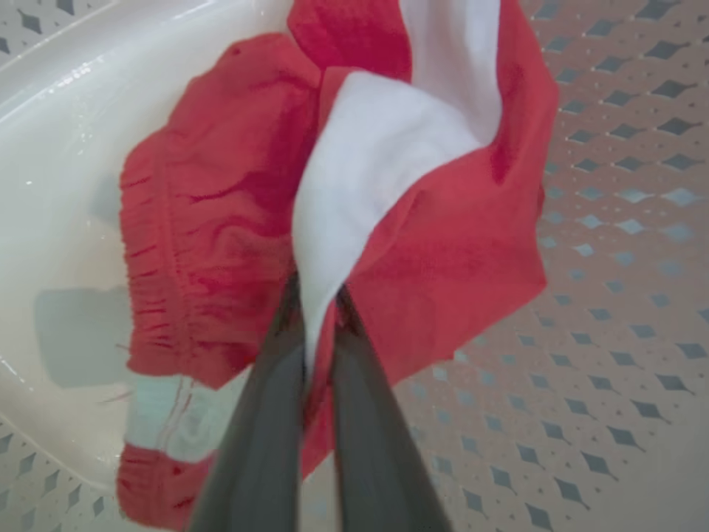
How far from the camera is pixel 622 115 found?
13.3 centimetres

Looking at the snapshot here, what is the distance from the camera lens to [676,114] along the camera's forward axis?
4.72 inches

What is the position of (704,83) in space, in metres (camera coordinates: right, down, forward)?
(0.106, -0.055, 0.109)

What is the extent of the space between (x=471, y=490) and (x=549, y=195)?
0.427 feet

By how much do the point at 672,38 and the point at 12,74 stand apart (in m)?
0.216

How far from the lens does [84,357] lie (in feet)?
0.483

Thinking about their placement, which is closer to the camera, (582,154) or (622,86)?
(622,86)

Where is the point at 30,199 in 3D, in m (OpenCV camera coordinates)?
(-0.132, -0.027, 0.134)

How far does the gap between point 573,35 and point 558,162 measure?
5.1cm

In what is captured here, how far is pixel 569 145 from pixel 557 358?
8.8cm

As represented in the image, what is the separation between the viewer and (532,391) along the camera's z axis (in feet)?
0.491

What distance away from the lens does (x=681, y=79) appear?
0.370 ft

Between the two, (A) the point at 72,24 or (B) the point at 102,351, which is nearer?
(A) the point at 72,24

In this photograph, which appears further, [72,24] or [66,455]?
[66,455]

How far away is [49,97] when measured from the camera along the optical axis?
125 mm

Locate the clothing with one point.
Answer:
[444,244]

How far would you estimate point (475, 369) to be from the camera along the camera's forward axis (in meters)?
0.167

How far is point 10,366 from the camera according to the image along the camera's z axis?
0.438 feet
